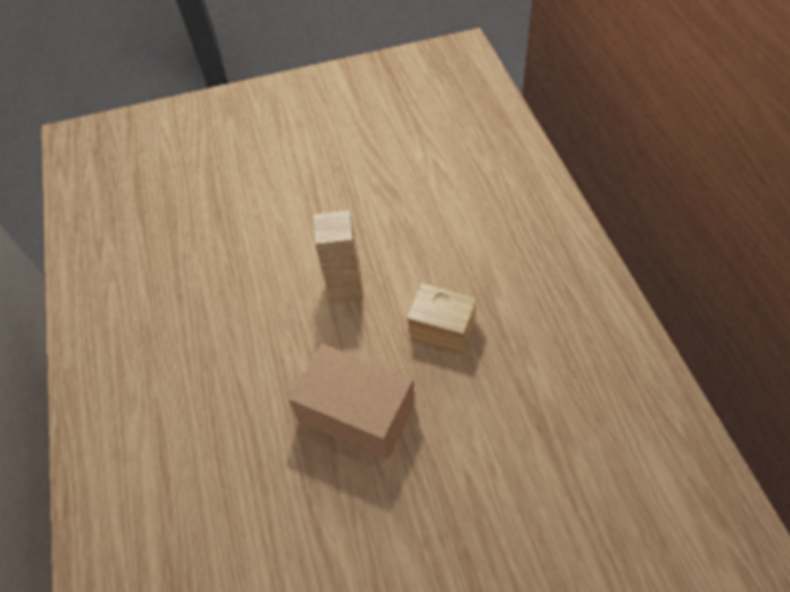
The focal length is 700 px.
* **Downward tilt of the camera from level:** 57 deg
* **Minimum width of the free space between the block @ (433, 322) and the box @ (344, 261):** 0.08 m
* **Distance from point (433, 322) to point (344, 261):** 0.13 m
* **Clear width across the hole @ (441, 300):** 0.02 m
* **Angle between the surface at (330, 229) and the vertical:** 90 deg
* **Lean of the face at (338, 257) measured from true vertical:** 0 deg
